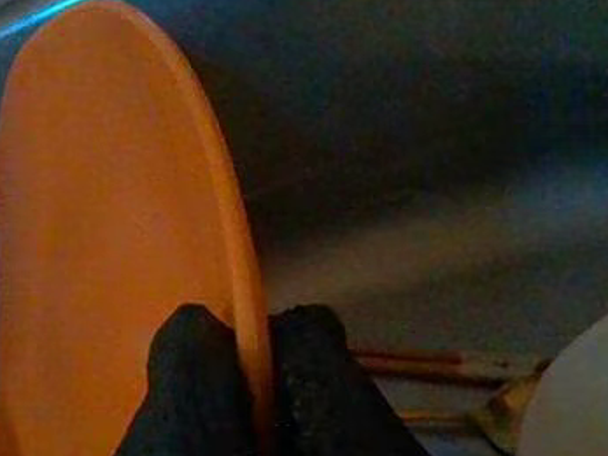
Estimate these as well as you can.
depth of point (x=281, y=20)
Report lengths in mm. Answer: 284 millimetres.
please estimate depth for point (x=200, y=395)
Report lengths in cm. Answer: 7.0 centimetres.
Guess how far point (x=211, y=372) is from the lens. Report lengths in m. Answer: 0.074 metres.
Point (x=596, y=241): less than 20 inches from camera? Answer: Yes.
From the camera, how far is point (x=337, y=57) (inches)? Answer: 11.7 inches.
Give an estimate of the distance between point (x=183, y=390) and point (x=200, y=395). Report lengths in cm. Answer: 0.2 centimetres.
